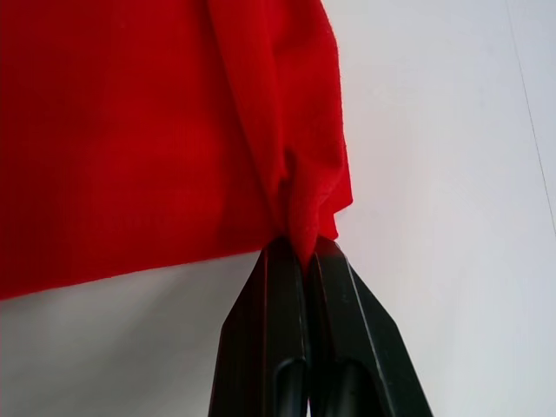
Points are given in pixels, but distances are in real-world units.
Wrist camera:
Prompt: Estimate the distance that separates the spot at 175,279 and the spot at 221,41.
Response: Around 2.5 in.

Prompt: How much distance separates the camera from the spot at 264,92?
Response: It's roughly 3.6 in from the lens.

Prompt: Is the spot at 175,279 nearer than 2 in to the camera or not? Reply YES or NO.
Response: NO

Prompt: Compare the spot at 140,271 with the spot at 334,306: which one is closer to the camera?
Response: The spot at 334,306 is the nearer one.

